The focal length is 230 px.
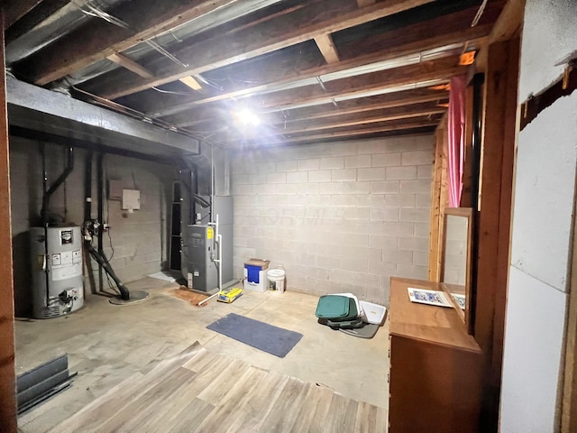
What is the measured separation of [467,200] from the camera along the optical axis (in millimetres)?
1410

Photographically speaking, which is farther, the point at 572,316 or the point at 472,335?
the point at 472,335

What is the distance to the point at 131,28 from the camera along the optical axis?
1.35 meters

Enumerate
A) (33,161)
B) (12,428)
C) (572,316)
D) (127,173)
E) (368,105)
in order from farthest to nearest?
(127,173), (33,161), (368,105), (12,428), (572,316)

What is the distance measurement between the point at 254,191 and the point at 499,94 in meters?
3.53

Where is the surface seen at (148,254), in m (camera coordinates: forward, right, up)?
(4.77, -2.93, -0.80)

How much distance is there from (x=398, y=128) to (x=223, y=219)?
3.13 meters

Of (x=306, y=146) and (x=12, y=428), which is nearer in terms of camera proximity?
(x=12, y=428)

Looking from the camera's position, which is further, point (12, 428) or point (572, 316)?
point (12, 428)

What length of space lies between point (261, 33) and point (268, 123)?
1559mm

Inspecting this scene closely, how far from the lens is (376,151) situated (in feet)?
11.0

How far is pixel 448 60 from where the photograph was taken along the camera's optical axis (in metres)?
1.64

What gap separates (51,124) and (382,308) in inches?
174

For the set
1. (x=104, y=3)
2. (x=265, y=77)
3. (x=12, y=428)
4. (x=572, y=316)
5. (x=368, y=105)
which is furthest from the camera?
(x=368, y=105)

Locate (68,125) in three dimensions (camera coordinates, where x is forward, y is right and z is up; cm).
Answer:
(234, -226, 93)

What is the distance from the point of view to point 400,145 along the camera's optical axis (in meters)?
3.19

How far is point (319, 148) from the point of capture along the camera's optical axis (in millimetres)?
3701

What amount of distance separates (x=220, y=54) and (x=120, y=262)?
4.28 m

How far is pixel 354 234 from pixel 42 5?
361cm

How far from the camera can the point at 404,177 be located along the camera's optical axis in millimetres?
3191

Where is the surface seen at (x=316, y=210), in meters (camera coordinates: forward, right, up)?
(3.77, 0.47, 0.10)

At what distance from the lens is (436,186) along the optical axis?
282cm

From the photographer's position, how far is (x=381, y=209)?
334 cm
